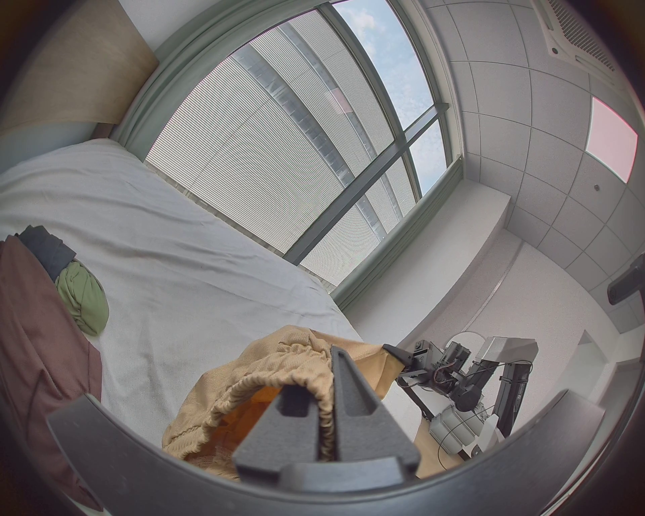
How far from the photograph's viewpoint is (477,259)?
5.658 feet

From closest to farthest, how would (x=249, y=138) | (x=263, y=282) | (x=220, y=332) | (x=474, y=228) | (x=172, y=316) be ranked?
1. (x=172, y=316)
2. (x=220, y=332)
3. (x=263, y=282)
4. (x=249, y=138)
5. (x=474, y=228)

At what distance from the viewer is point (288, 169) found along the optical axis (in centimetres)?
120.0

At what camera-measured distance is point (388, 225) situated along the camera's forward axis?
1.927m

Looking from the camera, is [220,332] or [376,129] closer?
[220,332]

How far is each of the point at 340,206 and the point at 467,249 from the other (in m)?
1.627

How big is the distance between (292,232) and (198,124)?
1.093m

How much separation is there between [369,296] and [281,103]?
2.127m

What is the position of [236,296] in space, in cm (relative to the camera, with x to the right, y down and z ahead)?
(-30.1, 13.4, 56.4)

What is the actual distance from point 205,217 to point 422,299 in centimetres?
212.6

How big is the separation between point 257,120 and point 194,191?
61.9 cm

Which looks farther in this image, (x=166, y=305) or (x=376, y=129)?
(x=376, y=129)

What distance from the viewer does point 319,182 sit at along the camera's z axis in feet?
4.569

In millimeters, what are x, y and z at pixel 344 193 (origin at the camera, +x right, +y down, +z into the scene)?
(208, -600, 1544)

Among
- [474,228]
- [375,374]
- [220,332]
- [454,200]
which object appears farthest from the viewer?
[454,200]

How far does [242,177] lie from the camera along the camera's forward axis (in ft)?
3.493

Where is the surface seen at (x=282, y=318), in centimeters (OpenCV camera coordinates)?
(-16.4, 24.8, 67.7)

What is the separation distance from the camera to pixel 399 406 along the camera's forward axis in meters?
0.696

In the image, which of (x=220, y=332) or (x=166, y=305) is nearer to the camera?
(x=166, y=305)

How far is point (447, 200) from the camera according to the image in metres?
2.074

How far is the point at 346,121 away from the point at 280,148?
1.994 feet

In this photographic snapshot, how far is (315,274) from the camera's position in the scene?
1.778 metres

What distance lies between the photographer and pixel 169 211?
57.4 centimetres
